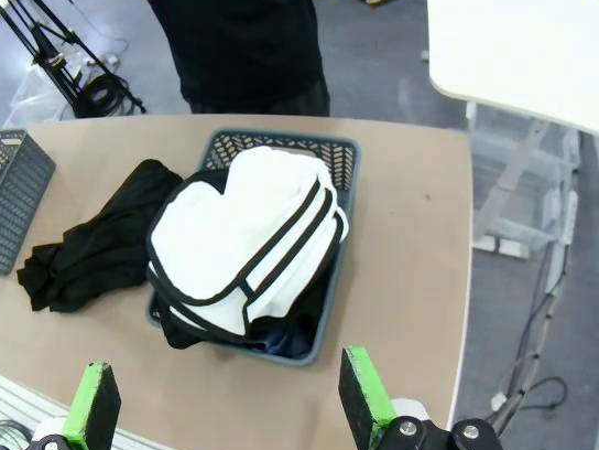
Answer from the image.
- What's the white garment at (260,236)'s width (centimeters)? Return JSON.
- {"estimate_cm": 14.7}
- Which of the white garment at (260,236) and the black garment at (100,257) is at the greater distance from the camera? Return JSON.
- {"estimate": "black garment"}
- how long is the white garment at (260,236)
In centimeters, please. Return JSON.
- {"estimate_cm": 22.3}
